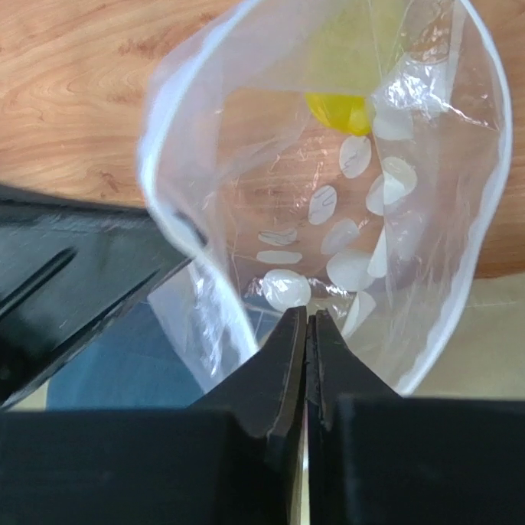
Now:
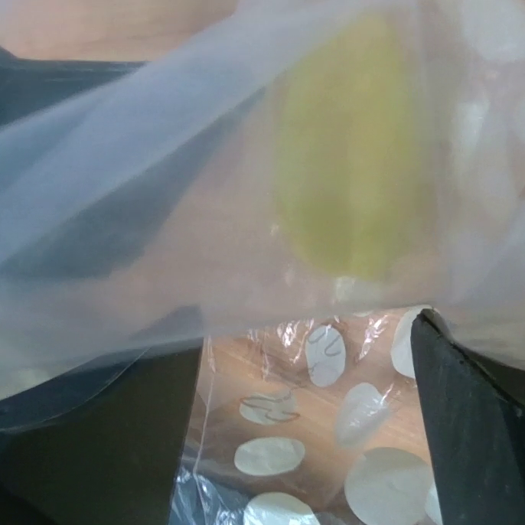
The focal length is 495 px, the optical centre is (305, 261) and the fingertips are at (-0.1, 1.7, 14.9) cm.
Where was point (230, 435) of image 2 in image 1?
[252, 247]
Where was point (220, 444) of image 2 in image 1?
[245, 250]
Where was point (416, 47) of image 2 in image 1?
out of view
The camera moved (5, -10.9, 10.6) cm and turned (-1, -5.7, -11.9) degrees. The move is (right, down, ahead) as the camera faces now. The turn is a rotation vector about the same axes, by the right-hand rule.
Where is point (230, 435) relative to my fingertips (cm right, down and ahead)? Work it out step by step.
Match in image 1: (252, 247)
Lens distortion: small
With the camera's turn undone = (252, 247) rotated by (1, 5.7, 11.9) degrees = (306, 233)
Shift in y = 233 - 435 = -202 px
Pixels from centre = 233 - 261 = -28 px
Depth = (focal length * move down - pixels from centre * move ahead) / shift = (495 * (-10.9) - (-28) * 10.6) / (-202) = (-5395.5 - (-296.8)) / (-202) = -5098.7 / (-202) = 25.2 cm
Right of the camera = (x - centre x) * depth / focal length = (230 - 305) * 25.2 / 495 = -3.8 cm
Down from the camera = (y - centre y) * depth / focal length = (435 - 261) * 25.2 / 495 = 8.9 cm
Offset = (right, down, depth) - fingertips = (-3.8, 8.9, 25.2) - (-0.1, 1.7, 14.9) = (-3.7, 7.2, 10.3) cm
Would the fingertips close on that exact spot? no
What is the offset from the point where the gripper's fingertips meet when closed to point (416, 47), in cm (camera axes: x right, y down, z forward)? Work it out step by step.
Match in image 1: out of view, so can't triangulate
Estimated depth ~ 18.0 cm
Right of the camera = (x - centre x) * depth / focal length = (416 - 305) * 18.0 / 495 = 4.0 cm
Down from the camera = (y - centre y) * depth / focal length = (47 - 261) * 18.0 / 495 = -7.8 cm
Offset = (right, down, depth) - fingertips = (4.0, -7.8, 18.0) - (-0.1, 1.7, 14.9) = (4.1, -9.5, 3.1) cm
Would the fingertips close on that exact spot? no
